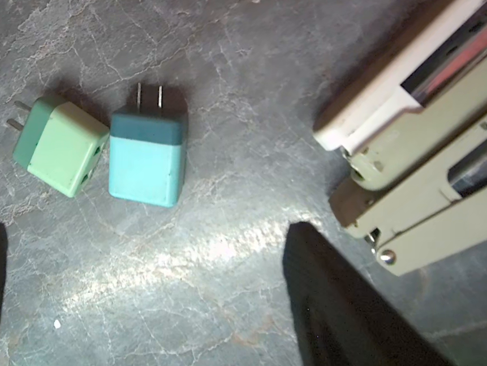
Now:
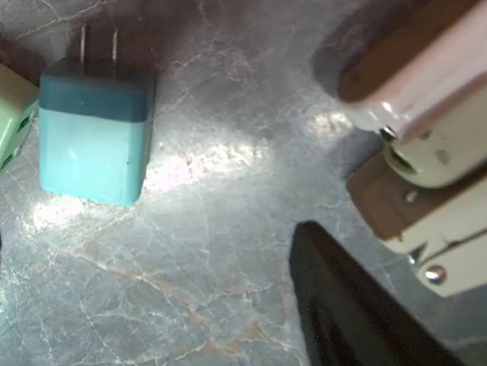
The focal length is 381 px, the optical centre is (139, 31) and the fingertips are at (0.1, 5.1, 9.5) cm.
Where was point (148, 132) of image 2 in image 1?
[184, 156]
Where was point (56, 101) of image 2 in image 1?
[121, 131]
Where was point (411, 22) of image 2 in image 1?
[360, 77]
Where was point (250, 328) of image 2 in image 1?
[266, 321]
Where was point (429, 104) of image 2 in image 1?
[368, 132]
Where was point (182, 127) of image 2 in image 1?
[207, 156]
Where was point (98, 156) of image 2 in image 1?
[149, 169]
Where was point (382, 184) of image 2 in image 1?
[353, 198]
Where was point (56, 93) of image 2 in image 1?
[121, 125]
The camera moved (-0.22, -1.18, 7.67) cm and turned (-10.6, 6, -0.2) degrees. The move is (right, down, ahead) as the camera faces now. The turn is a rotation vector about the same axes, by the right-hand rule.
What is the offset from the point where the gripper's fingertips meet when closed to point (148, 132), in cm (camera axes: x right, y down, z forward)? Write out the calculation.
Same point in image 1: (184, 156)
Lens distortion: small, but non-square pixels can throw off triangulation
Depth by eye ≈ 15.0 cm
Right of the camera ≈ 0.3 cm
Down from the camera ≈ 3.7 cm
From the fingertips = (right, down, depth) - fingertips = (0.3, 3.7, 15.0) - (0.1, 5.1, 9.5) = (0.2, -1.4, 5.5) cm
Between the fingers? no
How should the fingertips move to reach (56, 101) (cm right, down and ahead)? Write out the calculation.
Same point in image 1: (121, 131)
Lens distortion: small, but non-square pixels can throw off triangulation
Depth by eye ≈ 13.9 cm
Right of the camera ≈ -3.1 cm
Down from the camera ≈ 2.4 cm
From the fingertips = (right, down, depth) - fingertips = (-3.1, 2.4, 13.9) - (0.1, 5.1, 9.5) = (-3.2, -2.7, 4.4) cm
Between the fingers? no
